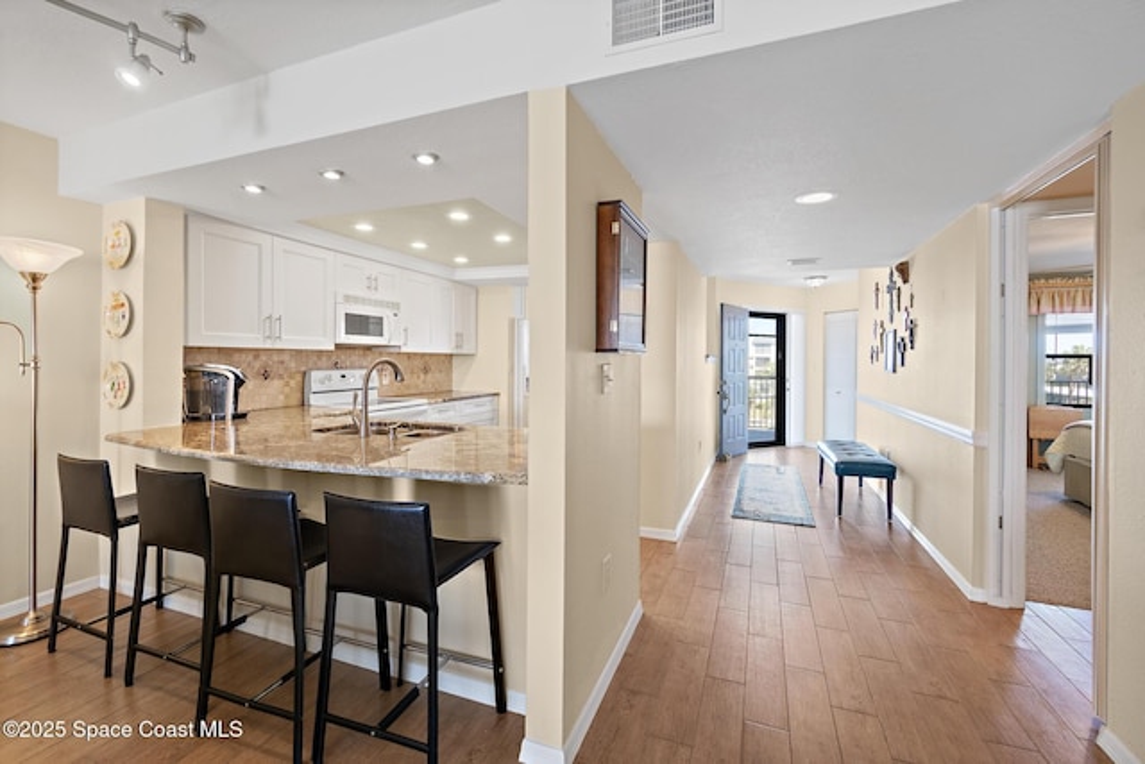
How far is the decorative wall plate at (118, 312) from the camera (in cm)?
280.1
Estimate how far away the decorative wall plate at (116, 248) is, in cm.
280.3
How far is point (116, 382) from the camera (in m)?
2.80
